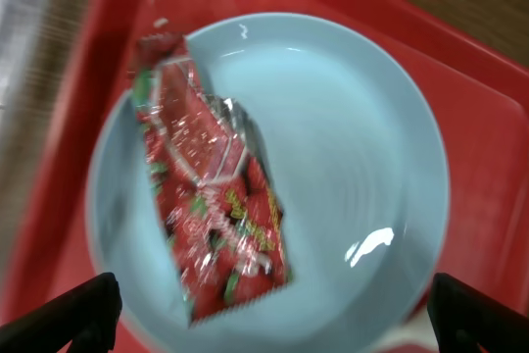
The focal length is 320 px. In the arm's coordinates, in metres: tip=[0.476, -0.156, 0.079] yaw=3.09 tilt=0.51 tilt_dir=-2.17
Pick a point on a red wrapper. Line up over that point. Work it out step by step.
Red wrapper: at (220, 212)
Where the gripper would land: (237, 240)
Error right in the image ~ -0.008 m
Error up in the image ~ 0.015 m
Image right, in the arm's axes = (cos(yaw), sin(yaw)) = (cos(3.09), sin(3.09)) = (-0.999, 0.052)
Image up, in the arm's axes = (-sin(yaw), cos(yaw)) = (-0.052, -0.999)
Move = error right * image right + error up * image up = -0.008 * (-0.999, 0.052) + 0.015 * (-0.052, -0.999) = (0.007, -0.015) m
Target = tip + move = (0.476, -0.156) + (0.007, -0.015) = (0.483, -0.171) m
Distance to move = sqrt(0.007**2 + (-0.015)**2) = 0.017 m
Lined up before the move (within 0.02 m)? 0.017 < 0.02, so yes
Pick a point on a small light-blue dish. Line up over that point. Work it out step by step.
Small light-blue dish: at (333, 102)
Where the gripper would land: (237, 240)
Error right in the image ~ 0.055 m
Error up in the image ~ 0.074 m
Image right, in the arm's axes = (cos(yaw), sin(yaw)) = (cos(3.09), sin(3.09)) = (-0.999, 0.052)
Image up, in the arm's axes = (-sin(yaw), cos(yaw)) = (-0.052, -0.999)
Move = error right * image right + error up * image up = 0.055 * (-0.999, 0.052) + 0.074 * (-0.052, -0.999) = (-0.059, -0.071) m
Target = tip + move = (0.476, -0.156) + (-0.059, -0.071) = (0.417, -0.227) m
Distance to move = sqrt((-0.059)**2 + (-0.071)**2) = 0.092 m
Lined up before the move (within 0.02 m)? 0.092 >= 0.02, so no
